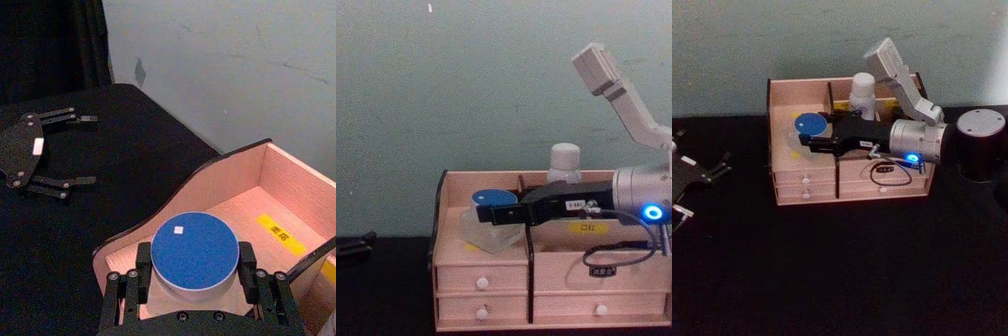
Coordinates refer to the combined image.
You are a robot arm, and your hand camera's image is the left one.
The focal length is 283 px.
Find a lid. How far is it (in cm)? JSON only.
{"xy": [195, 252], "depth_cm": 14.8}
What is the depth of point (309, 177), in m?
0.239
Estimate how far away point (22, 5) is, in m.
0.700
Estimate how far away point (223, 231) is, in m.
0.155
